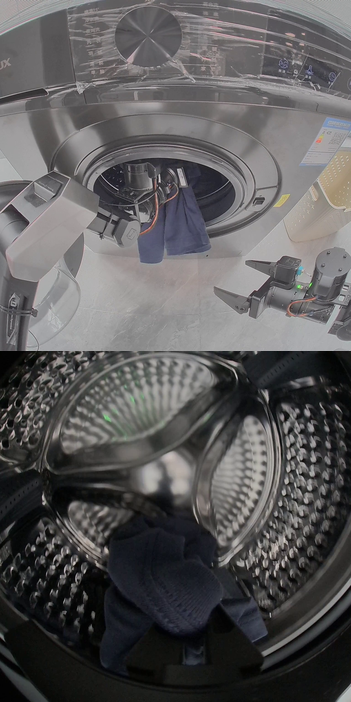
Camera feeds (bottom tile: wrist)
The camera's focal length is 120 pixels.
How far is point (259, 440) from me, looking through this camera?
A) 1.7 inches B) 2.7 inches C) 4.4 inches D) 7.0 inches

D)

Does point (277, 470) sit beyond the 3.9 inches mark from the camera?
A) No B) Yes

B)

Of point (234, 429) and point (284, 465), which has the smaller depth?
A) point (284, 465) B) point (234, 429)

B)

What's the spatial distance between point (284, 471) and point (284, 465)?
A) 0.6 inches B) 1.3 inches

A)

What's the distance between point (234, 429) and point (192, 455)?
A) 6.6 inches B) 11.3 inches C) 19.4 inches D) 3.8 inches

D)

Please report the distance between the lens and point (192, 455).
A) 63.7 inches B) 6.0 inches C) 29.0 inches D) 13.2 inches

B)

At what distance from the camera does point (284, 471) appear?
A) 47.9 inches B) 13.5 inches C) 25.5 inches D) 7.2 inches

D)

How far is point (259, 440) located from point (277, 470)?
A) 2.3 inches B) 1.5 inches C) 3.3 inches

C)

